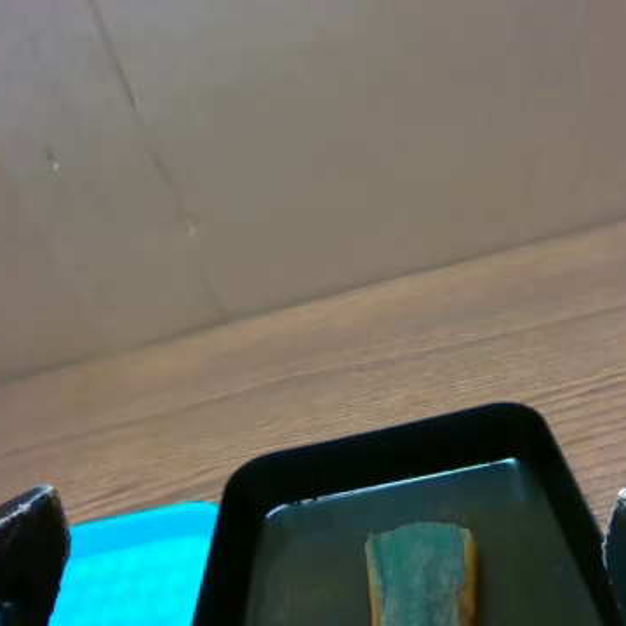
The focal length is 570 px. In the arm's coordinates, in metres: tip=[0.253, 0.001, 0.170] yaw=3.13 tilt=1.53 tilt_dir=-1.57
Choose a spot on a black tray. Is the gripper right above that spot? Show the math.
Black tray: pixel (465, 468)
Going straight down, the gripper lands: below the image
Offset right in the image ≈ 0.030 m
Offset up in the image ≈ 0.191 m
Image right, in the arm's axes = (cos(yaw), sin(yaw)) = (cos(3.13), sin(3.13)) = (-1.000, 0.012)
Image up, in the arm's axes = (-sin(yaw), cos(yaw)) = (-0.012, -1.000)
Move = offset right × image right + offset up × image up = 0.030 × (-1.000, 0.012) + 0.191 × (-0.012, -1.000) = (-0.032, -0.191) m
New position = tip + move = (0.253, 0.001) + (-0.032, -0.191) = (0.221, -0.190) m
Length of the move = √((-0.032)² + (-0.191)²) = 0.194 m
Lined up (within 0.02 m)? 0.194 ≥ 0.02, so no
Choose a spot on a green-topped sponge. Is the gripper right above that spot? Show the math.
Green-topped sponge: pixel (421, 557)
Going straight down, the gripper lands: below the image
Offset right in the image ≈ 0.008 m
Offset up in the image ≈ 0.036 m
Image right, in the arm's axes = (cos(yaw), sin(yaw)) = (cos(3.13), sin(3.13)) = (-1.000, 0.012)
Image up, in the arm's axes = (-sin(yaw), cos(yaw)) = (-0.012, -1.000)
Move = offset right × image right + offset up × image up = 0.008 × (-1.000, 0.012) + 0.036 × (-0.012, -1.000) = (-0.008, -0.036) m
New position = tip + move = (0.253, 0.001) + (-0.008, -0.036) = (0.245, -0.035) m
Length of the move = √((-0.008)² + (-0.036)²) = 0.037 m
Lined up (within 0.02 m)? 0.037 ≥ 0.02, so no
